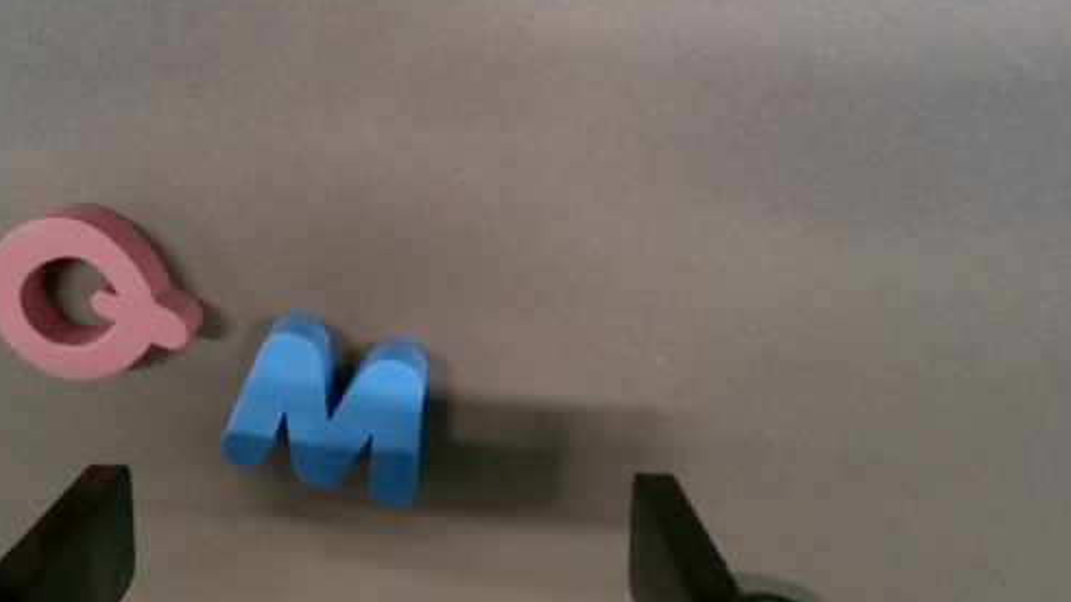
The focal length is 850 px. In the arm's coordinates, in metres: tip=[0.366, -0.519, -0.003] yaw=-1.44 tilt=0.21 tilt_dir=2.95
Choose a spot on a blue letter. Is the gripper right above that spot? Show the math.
Blue letter: pixel (378, 408)
Spot straight below the gripper: (383, 512)
Error right in the image ≈ 0.000 m
Error up in the image ≈ 0.024 m
Image right, in the arm's axes = (cos(yaw), sin(yaw)) = (cos(-1.44), sin(-1.44)) = (0.130, -0.991)
Image up, in the arm's axes = (-sin(yaw), cos(yaw)) = (0.991, 0.130)
Move = error right · image right + error up · image up = 0.000 · (0.130, -0.991) + 0.024 · (0.991, 0.130) = (0.024, 0.003) m
New position = tip + move = (0.366, -0.519) + (0.024, 0.003) = (0.390, -0.516) m
Distance to move = √(0.024² + 0.003²) = 0.024 m
Lined up (within 0.02 m)? 0.024 ≥ 0.02, so no
